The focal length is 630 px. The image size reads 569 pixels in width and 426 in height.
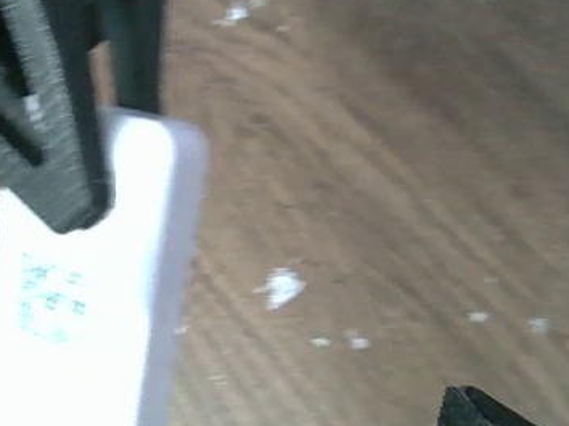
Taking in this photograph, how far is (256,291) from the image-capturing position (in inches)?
12.34

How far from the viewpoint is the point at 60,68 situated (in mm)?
124

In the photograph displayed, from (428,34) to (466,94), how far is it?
0.126 ft

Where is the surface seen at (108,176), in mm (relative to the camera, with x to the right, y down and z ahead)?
(-38, -8, 132)

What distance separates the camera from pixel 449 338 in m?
0.283

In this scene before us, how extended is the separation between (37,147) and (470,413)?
0.341 feet

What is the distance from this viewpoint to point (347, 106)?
32.6 cm

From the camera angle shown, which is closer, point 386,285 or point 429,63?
point 386,285

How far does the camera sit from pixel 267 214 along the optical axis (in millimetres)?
323

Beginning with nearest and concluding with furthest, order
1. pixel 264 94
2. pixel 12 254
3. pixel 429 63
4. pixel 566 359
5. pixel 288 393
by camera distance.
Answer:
pixel 12 254 < pixel 566 359 < pixel 288 393 < pixel 429 63 < pixel 264 94

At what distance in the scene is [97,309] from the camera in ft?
0.451

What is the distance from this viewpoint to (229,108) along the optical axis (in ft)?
1.137

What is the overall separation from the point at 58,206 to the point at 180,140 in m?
0.030

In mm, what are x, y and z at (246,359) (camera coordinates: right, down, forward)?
(-19, 71, 306)

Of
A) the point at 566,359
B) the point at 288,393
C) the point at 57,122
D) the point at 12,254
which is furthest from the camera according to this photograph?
the point at 288,393

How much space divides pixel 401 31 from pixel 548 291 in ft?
0.474

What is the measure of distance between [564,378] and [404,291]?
0.230 feet

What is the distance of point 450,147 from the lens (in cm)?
30.5

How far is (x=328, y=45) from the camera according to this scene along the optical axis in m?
0.339

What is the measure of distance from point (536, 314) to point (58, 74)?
0.224m

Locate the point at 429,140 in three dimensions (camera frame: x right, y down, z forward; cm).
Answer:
(6.8, -3.5, 30.9)

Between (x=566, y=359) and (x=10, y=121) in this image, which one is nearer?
(x=10, y=121)
